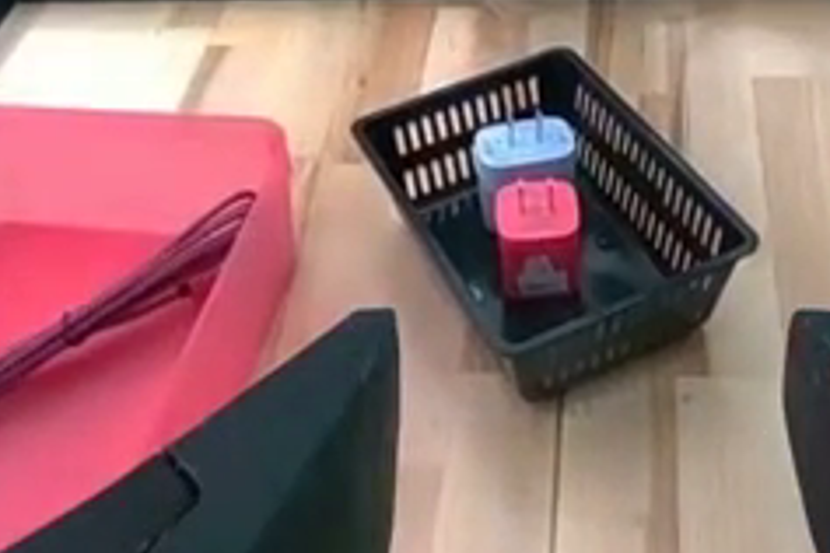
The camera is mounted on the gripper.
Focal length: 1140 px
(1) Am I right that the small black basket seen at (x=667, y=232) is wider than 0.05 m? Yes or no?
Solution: yes
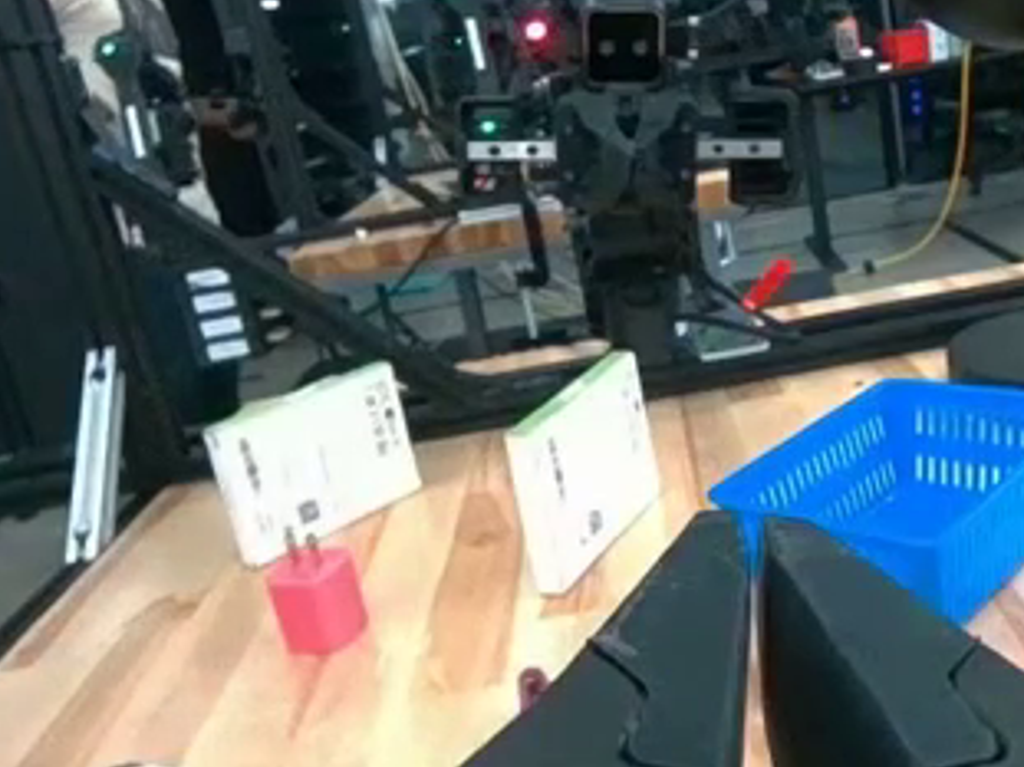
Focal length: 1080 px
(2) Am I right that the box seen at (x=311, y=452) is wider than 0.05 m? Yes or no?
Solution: yes
